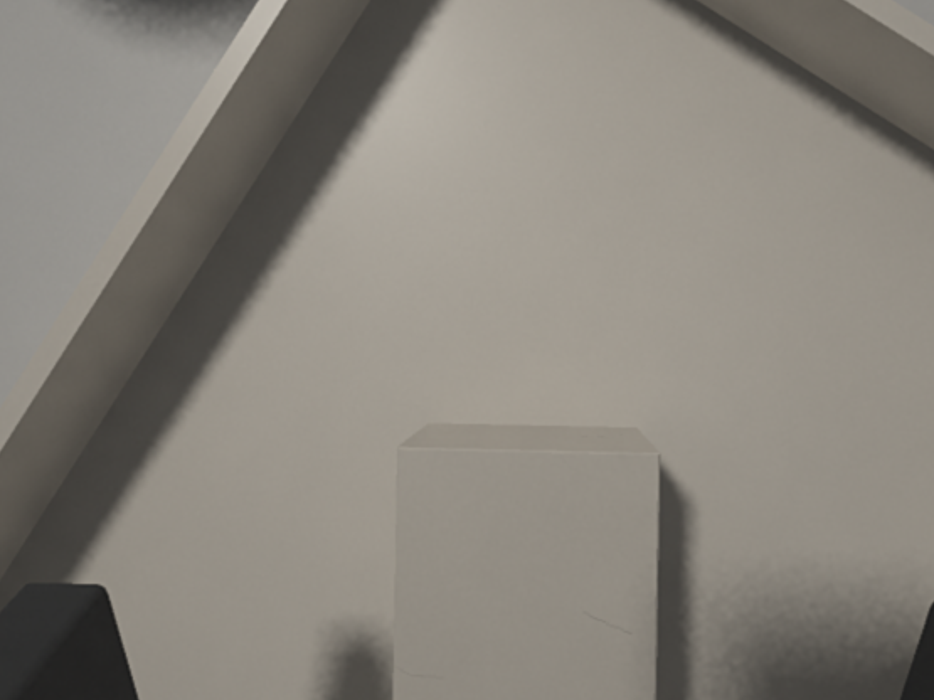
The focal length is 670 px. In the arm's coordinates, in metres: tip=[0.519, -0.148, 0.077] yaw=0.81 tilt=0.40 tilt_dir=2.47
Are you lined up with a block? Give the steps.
Block: at (525, 583)
Where the gripper would land: (524, 598)
Offset right in the image ~ 0.001 m
Offset up in the image ~ 0.002 m
Image right, in the arm's axes = (cos(yaw), sin(yaw)) = (cos(0.81), sin(0.81)) = (0.689, 0.724)
Image up, in the arm's axes = (-sin(yaw), cos(yaw)) = (-0.724, 0.689)
Move = offset right * image right + offset up * image up = 0.001 * (0.689, 0.724) + 0.002 * (-0.724, 0.689) = (-0.001, 0.002) m
Goal = tip + move = (0.519, -0.148) + (-0.001, 0.002) = (0.518, -0.146) m
Length of the move = sqrt((-0.001)**2 + 0.002**2) = 0.002 m
Lined up (within 0.02 m)? 0.002 < 0.02, so yes
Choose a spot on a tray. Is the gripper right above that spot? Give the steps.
Tray: at (562, 265)
Where the gripper would land: (524, 598)
Offset right in the image ~ 0.006 m
Offset up in the image ~ 0.053 m
Image right, in the arm's axes = (cos(yaw), sin(yaw)) = (cos(0.81), sin(0.81)) = (0.689, 0.724)
Image up, in the arm's axes = (-sin(yaw), cos(yaw)) = (-0.724, 0.689)
Move = offset right * image right + offset up * image up = 0.006 * (0.689, 0.724) + 0.053 * (-0.724, 0.689) = (-0.034, 0.041) m
Goal = tip + move = (0.519, -0.148) + (-0.034, 0.041) = (0.485, -0.107) m
Length of the move = sqrt((-0.034)**2 + 0.041**2) = 0.053 m
Lined up (within 0.02 m)? 0.053 >= 0.02, so no
